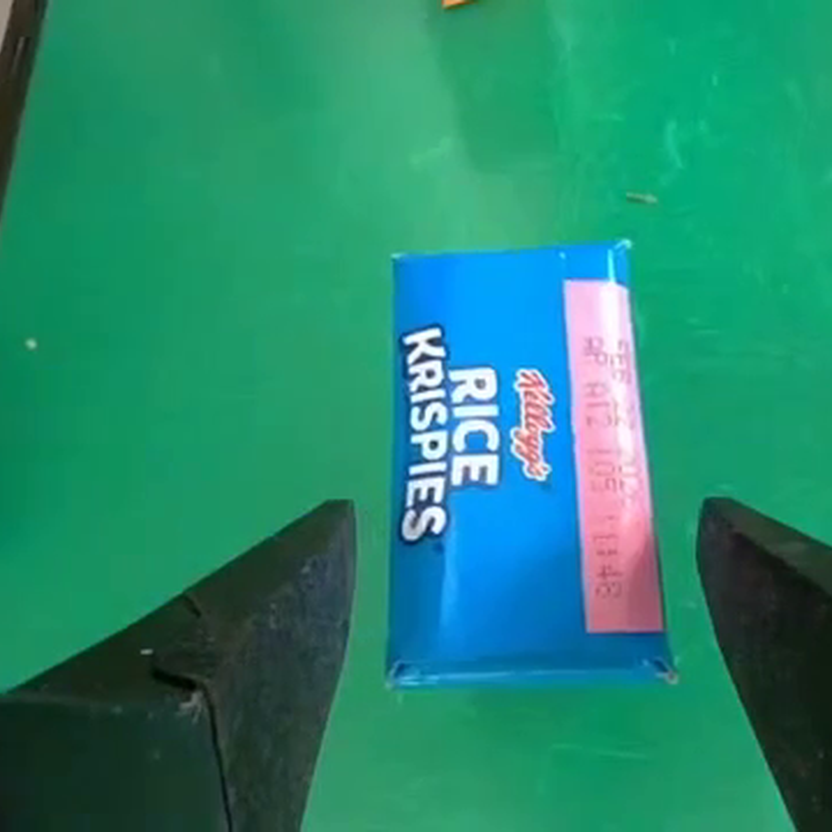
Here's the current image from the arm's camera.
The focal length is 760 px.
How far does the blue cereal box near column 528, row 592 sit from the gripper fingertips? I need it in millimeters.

8mm

